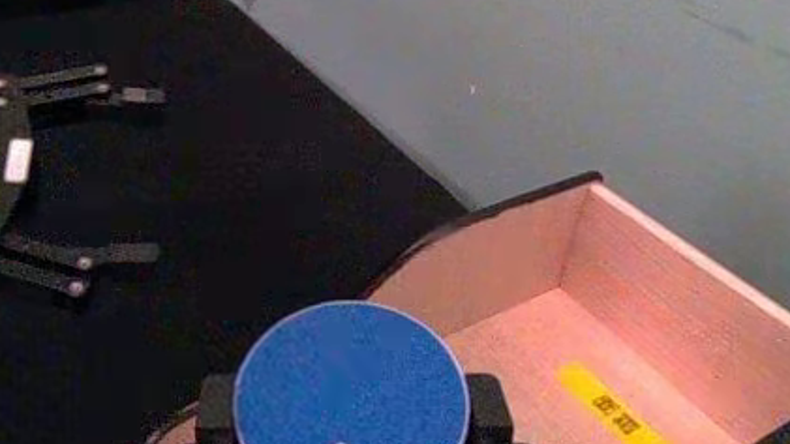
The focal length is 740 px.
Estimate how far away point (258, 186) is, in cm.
51.0
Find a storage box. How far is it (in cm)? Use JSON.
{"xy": [635, 356], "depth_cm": 28.2}
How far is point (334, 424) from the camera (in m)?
0.145
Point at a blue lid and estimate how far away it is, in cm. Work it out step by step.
Position in the image: (351, 403)
Opposite edges: (235, 407), (468, 407)
Size in pixels = 468 - 235 = 233 px
True size: about 4.6 cm
Distance from the camera = focal length * true size / size in pixels = 740 * 4.6 / 233 = 14.6 cm
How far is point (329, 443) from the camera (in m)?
0.143
